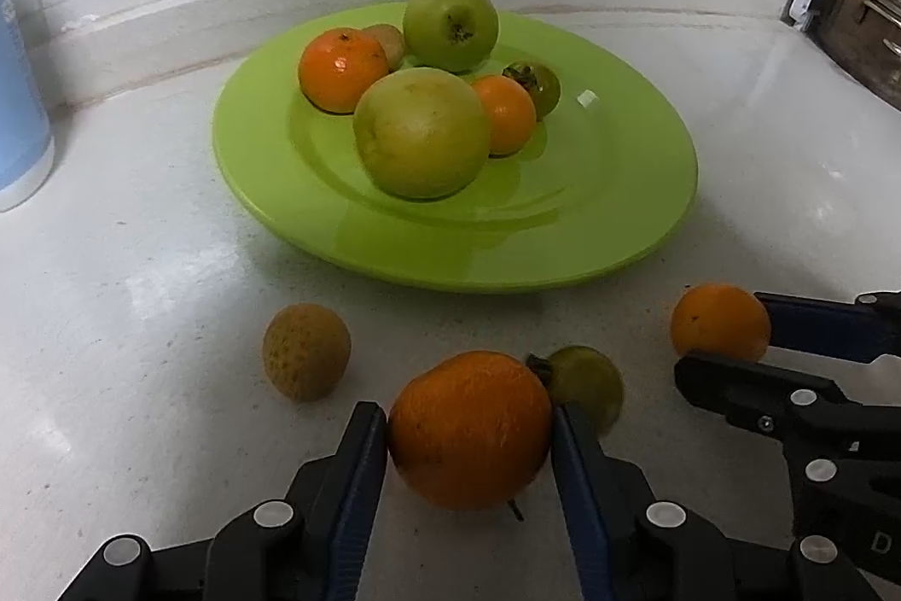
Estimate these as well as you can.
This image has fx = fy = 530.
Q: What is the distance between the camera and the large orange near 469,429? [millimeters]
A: About 107 millimeters.
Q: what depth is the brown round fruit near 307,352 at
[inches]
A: Looks like 5.5 inches.
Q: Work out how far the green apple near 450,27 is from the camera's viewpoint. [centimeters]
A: 24.1 centimeters or so.
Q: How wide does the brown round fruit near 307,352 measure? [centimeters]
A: Best guess: 2.6 centimeters.
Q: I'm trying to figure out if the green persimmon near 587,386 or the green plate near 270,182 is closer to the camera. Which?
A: Pretty sure it's the green persimmon.
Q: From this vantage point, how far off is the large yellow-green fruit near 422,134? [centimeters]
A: Maybe 17.4 centimeters.
